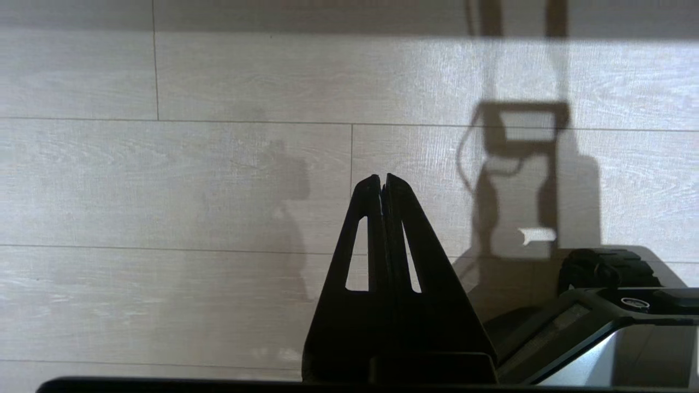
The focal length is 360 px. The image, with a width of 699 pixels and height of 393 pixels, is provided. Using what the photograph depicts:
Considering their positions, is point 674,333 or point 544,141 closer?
point 674,333

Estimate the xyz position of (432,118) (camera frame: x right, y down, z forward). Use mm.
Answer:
(116, -118, 516)

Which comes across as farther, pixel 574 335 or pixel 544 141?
pixel 544 141

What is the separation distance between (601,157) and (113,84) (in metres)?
0.722

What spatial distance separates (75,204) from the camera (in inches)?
21.72

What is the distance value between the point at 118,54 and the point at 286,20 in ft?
0.824

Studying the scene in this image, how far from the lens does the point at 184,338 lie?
579 millimetres

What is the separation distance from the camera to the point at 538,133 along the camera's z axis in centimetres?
51.5

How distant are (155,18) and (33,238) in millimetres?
399

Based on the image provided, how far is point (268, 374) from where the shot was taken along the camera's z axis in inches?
22.85

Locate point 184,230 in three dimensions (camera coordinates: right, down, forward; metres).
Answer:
(-0.260, 0.047, 0.551)

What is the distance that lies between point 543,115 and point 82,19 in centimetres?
67.5

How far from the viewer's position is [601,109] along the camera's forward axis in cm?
50.7

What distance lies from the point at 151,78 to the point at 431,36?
40.8 cm

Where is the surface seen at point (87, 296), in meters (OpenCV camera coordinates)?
(-0.431, 0.157, 0.575)

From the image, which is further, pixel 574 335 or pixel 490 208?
pixel 490 208

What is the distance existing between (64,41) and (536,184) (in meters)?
0.719

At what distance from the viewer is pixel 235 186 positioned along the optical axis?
538mm

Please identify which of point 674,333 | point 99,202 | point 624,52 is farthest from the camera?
point 99,202

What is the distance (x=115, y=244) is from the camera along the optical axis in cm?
56.0

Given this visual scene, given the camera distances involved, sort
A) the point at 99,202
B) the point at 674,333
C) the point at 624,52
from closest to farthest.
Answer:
the point at 674,333 → the point at 624,52 → the point at 99,202

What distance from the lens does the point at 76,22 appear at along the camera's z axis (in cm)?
50.8

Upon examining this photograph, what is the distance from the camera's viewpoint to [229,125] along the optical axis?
525 millimetres
